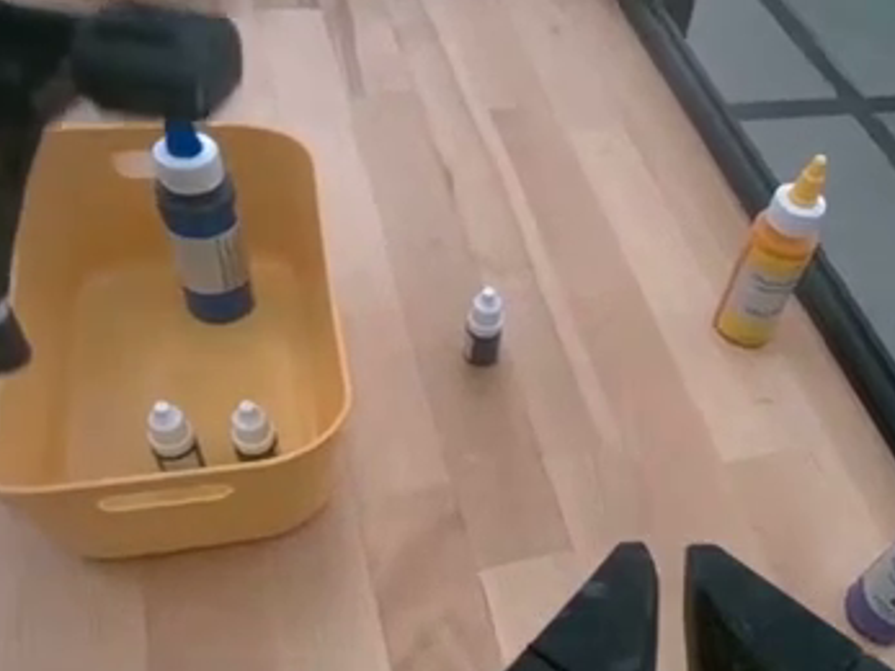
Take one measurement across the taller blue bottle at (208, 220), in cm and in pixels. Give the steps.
Physical size ≈ 3.3 cm
Edge pixels: (166, 228), (237, 215)
Apparent size = √((237 − 166)² + (228 − 215)²) = 72 px
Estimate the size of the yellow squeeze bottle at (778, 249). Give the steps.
Physical size ≈ 11.3 cm
Edge pixels: (733, 341), (824, 159)
Apparent size = √((824 − 733)² + (341 − 159)²) = 203 px
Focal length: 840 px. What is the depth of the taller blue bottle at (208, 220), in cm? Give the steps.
Depth = focal length × physical size ÷ apparent size = 840 × 3.3 ÷ 72 = 38.5 cm
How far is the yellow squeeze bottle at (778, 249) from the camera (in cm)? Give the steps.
Depth = focal length × physical size ÷ apparent size = 840 × 11.3 ÷ 203 = 46.8 cm
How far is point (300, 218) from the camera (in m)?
0.43
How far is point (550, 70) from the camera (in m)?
0.63
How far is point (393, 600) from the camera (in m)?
0.37
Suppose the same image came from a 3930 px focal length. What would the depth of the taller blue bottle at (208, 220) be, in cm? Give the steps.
Depth = focal length × physical size ÷ apparent size = 3930 × 3.3 ÷ 72 = 180.1 cm
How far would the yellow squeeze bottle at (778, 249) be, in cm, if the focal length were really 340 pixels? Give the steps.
Depth = focal length × physical size ÷ apparent size = 340 × 11.3 ÷ 203 = 18.9 cm
